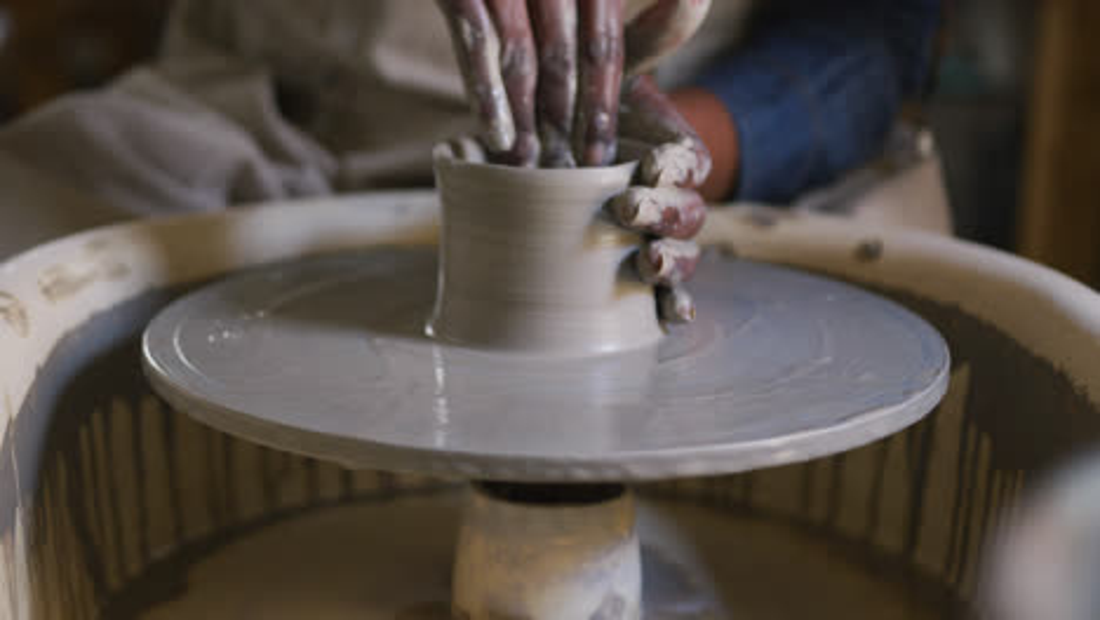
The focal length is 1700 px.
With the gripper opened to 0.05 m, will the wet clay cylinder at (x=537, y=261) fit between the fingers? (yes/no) no
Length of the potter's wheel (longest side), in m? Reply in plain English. The maximum extent of the potter's wheel is roughly 0.318 m.
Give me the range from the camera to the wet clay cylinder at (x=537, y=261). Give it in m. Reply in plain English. From the look of it, the wet clay cylinder at (x=537, y=261) is 0.697 m from the camera.
